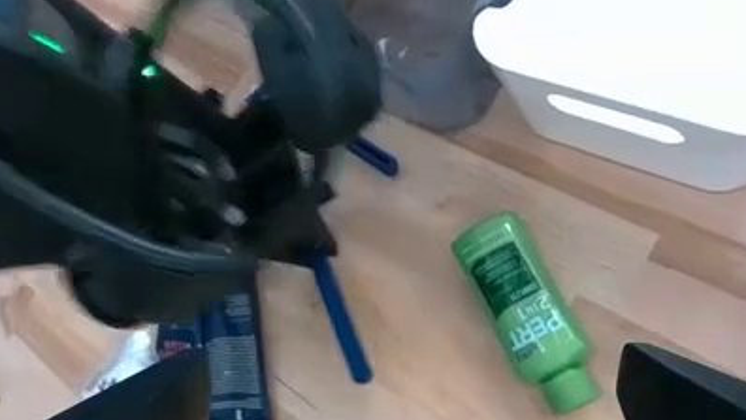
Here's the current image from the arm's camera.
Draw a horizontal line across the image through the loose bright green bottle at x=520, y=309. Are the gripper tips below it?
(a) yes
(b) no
a
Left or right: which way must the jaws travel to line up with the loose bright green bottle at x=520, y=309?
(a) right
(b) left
a
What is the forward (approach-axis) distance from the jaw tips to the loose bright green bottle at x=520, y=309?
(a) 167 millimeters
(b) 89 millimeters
a
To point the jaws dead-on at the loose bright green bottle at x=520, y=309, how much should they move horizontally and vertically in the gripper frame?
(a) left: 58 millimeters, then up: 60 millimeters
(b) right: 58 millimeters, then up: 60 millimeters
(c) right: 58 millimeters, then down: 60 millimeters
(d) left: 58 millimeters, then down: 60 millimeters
c
